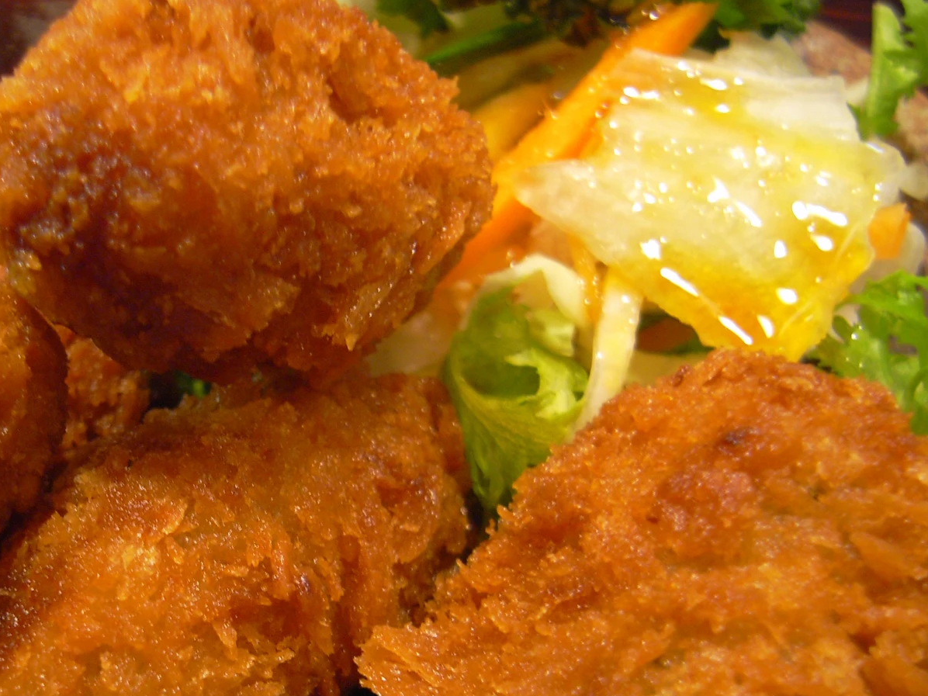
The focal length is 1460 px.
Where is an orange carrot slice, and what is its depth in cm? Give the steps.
Position in the image: (570, 134)
Edge pixels: (446, 282), (680, 3)
Apparent span = √((680 - 446)² + (282 - 3)²) = 364 px
Real span ≈ 4.6 cm
Depth = focal length × real span / apparent span = 1460 × 4.6 / 364 = 18.5 cm
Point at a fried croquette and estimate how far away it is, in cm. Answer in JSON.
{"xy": [690, 693], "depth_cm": 11.9}
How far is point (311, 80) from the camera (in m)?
0.134
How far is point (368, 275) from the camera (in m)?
0.136
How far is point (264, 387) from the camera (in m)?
0.147
